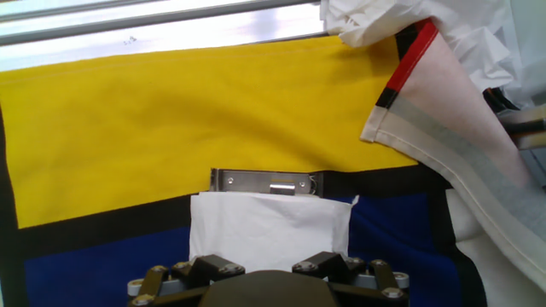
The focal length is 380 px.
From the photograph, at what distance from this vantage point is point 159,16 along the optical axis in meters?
0.353

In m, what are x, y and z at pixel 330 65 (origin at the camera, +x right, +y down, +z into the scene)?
(0.052, -0.080, 0.364)

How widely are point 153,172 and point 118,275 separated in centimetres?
9.1

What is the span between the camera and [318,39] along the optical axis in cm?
36.5

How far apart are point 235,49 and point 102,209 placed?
0.184 metres

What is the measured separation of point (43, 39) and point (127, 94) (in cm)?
8.8

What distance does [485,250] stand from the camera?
14.11 inches

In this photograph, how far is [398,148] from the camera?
36.1 centimetres

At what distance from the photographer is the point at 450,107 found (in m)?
0.313

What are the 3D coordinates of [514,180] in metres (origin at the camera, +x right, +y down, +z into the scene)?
(0.187, 0.024, 0.303)

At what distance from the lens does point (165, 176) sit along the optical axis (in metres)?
0.341

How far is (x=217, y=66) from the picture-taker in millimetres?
353

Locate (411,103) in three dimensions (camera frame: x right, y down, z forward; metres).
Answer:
(0.117, -0.040, 0.331)

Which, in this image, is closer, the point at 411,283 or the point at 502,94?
the point at 502,94

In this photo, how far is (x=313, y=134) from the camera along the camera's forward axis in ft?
1.168

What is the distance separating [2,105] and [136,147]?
11.7 centimetres

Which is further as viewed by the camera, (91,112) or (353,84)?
(353,84)

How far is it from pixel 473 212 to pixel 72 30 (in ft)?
1.278

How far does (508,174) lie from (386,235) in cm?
11.1

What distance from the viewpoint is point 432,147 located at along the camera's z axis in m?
0.345
